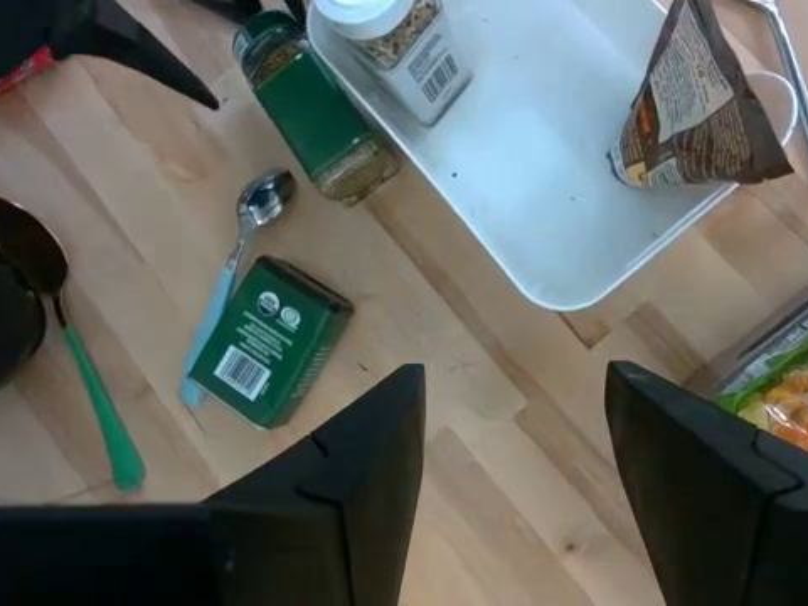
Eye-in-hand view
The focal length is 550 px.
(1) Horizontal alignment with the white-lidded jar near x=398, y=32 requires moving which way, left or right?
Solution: Left
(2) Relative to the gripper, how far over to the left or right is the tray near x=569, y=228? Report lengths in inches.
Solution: 1.6 in to the right
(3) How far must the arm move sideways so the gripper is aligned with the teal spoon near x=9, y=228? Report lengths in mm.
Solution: 302 mm to the left
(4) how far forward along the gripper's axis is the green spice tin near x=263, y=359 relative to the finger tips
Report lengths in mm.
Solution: 174 mm
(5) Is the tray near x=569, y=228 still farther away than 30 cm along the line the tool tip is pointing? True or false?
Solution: False
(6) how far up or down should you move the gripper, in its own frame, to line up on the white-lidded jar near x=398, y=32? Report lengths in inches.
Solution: 3.2 in up
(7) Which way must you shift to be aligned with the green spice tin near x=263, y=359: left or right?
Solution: Left
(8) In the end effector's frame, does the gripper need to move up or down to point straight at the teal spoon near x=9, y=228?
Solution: Down
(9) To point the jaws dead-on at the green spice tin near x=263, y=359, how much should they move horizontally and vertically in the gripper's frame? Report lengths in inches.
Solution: 5.0 in to the left / 3.2 in down
